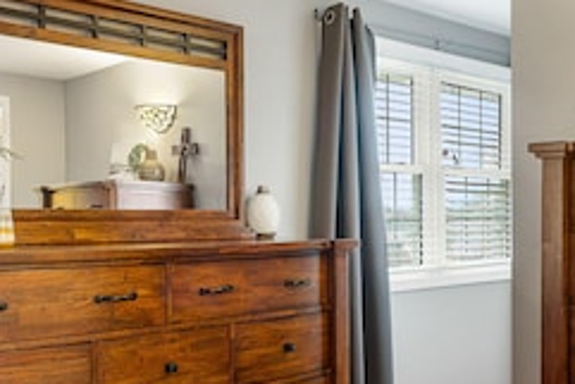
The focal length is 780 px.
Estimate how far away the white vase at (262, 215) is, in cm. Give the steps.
Opposite edges: (262, 185), (262, 240)
Actual span ≈ 22.7 cm
Span in pixels = 240 - 185 = 55 px
Distance = focal length × actual span / span in pixels = 780 × 22.7 / 55 = 321.9 cm
